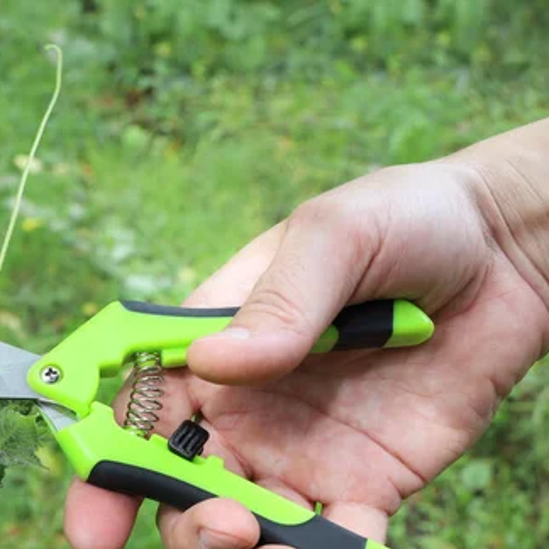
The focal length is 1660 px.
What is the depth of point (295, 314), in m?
0.495
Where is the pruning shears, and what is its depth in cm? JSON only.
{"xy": [185, 446], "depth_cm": 49.1}
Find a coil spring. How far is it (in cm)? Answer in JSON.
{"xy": [144, 395], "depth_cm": 51.5}
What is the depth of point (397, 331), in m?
0.541
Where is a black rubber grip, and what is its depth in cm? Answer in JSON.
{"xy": [307, 536], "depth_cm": 48.9}
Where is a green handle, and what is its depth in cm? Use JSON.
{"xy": [190, 327], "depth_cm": 51.0}
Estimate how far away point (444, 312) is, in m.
0.602
